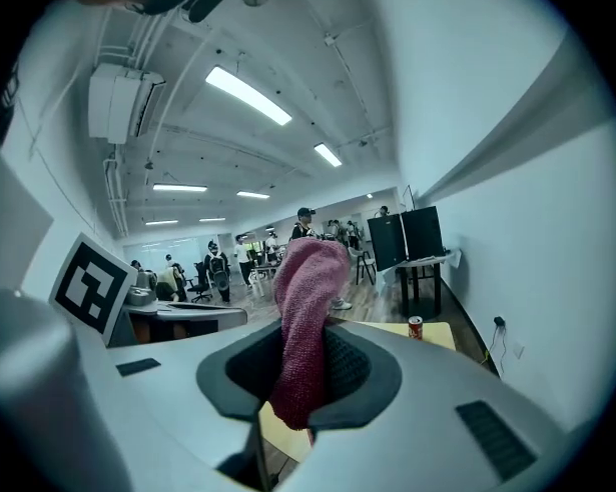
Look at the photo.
Prompt: How far off is the cloth at 308,309 from the can at 415,328? Use a full sentence.
Response: From the can at 415,328 to the cloth at 308,309 it is 0.57 m.

Prompt: is the can at 415,328 behind the cloth at 308,309 depth-wise
Return a boolean.
Response: true

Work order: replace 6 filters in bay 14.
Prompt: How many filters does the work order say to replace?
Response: The work order says to replace 6 filters.

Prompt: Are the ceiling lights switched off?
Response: No, they are on.

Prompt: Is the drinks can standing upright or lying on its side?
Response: The can is standing upright.

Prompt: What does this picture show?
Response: A gripper holds a pinkish-red cloth in a large, bright room where several people are standing among desks and equipment.

